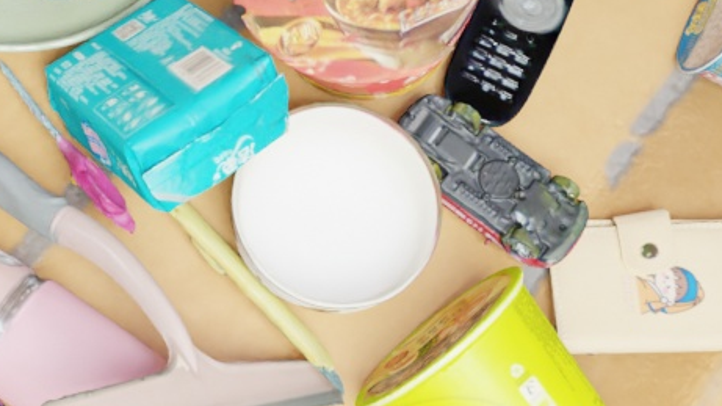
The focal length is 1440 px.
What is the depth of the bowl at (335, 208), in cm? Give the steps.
Edges: (231, 210), (441, 210)
Physical size across the line of sight ≈ 11.4 cm
Size in the image = 441 - 231 = 210 px
Depth = focal length × physical size / size in the image = 1440 × 11.4 / 210 = 78.2 cm
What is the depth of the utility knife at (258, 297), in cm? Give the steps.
Edges: (174, 207), (344, 387)
Physical size across the line of sight ≈ 13.3 cm
Size in the image = √((344 - 174)² + (387 - 207)²) = 248 px
Depth = focal length × physical size / size in the image = 1440 × 13.3 / 248 = 77.2 cm
